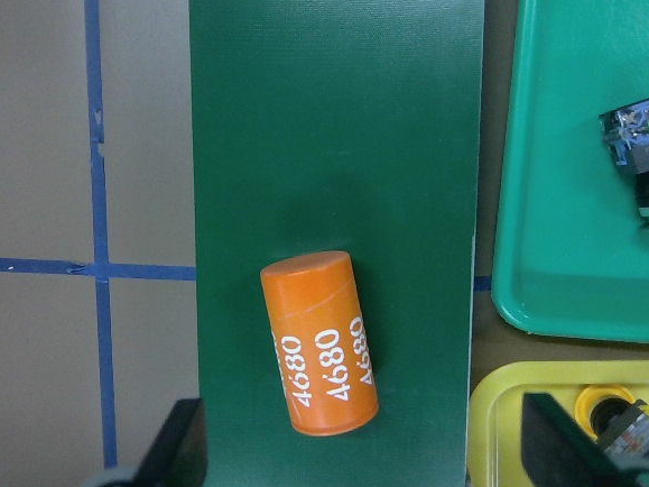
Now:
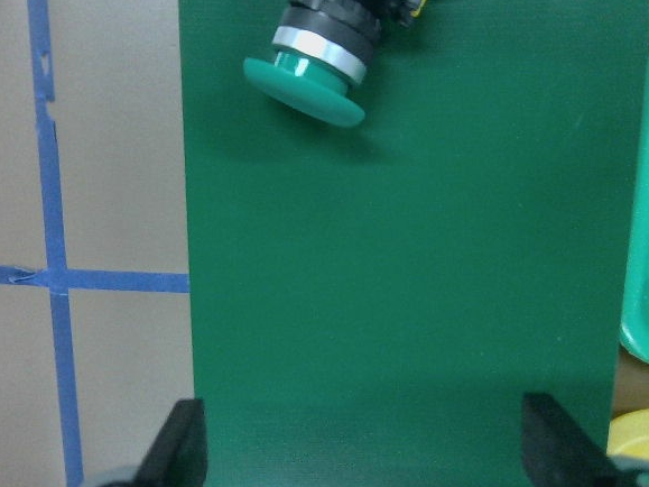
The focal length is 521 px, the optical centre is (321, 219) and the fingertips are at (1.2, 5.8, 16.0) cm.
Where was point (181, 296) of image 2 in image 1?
[192, 284]
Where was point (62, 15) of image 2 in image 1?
[111, 83]
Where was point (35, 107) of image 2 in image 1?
[90, 146]
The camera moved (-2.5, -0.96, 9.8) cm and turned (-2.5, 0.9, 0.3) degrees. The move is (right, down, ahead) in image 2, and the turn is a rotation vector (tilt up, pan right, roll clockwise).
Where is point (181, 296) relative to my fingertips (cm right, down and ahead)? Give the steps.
In image 1: (192, 284)
Lens distortion: small
Without the rotation = (192, 284) rotated by (2.5, -0.9, -0.3) degrees = (184, 262)
Disparity in y = 262 - 296 = -34 px
Pixels from centre = 262 - 219 = 43 px
Depth = (focal length · move down - pixels from centre · move ahead) / disparity = (521 · (-0.96) - 43 · 9.8) / (-34) = (-500.16 - 421.4) / (-34) = -921.56 / (-34) = 27.1 cm
Right of the camera = (x - centre x) · depth / focal length = (181 - 321) · 27.1 / 521 = -7.3 cm
Down from the camera = (y - centre y) · depth / focal length = (296 - 219) · 27.1 / 521 = 4.0 cm
From the fingertips = (right, down, depth) - fingertips = (-7.3, 4.0, 27.1) - (1.2, 5.8, 16.0) = (-8.5, -1.8, 11.1) cm
Would the fingertips close on that exact spot? no
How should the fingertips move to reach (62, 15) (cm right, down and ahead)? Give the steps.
In image 1: (111, 83)
Lens distortion: small
Without the rotation = (111, 83) rotated by (2.5, -0.9, -0.3) degrees = (98, 59)
Disparity in y = 59 - 15 = 44 px
Pixels from centre = 59 - 219 = -160 px
Depth = (focal length · move down - pixels from centre · move ahead) / disparity = (521 · (-0.96) - (-160) · 9.8) / 44 = (-500.16 - (-1568)) / 44 = 1067.84 / 44 = 24.3 cm
Right of the camera = (x - centre x) · depth / focal length = (62 - 321) · 24.3 / 521 = -12.1 cm
Down from the camera = (y - centre y) · depth / focal length = (15 - 219) · 24.3 / 521 = -9.5 cm
From the fingertips = (right, down, depth) - fingertips = (-12.1, -9.5, 24.3) - (1.2, 5.8, 16.0) = (-13.3, -15.3, 8.3) cm
Would the fingertips close on that exact spot? no
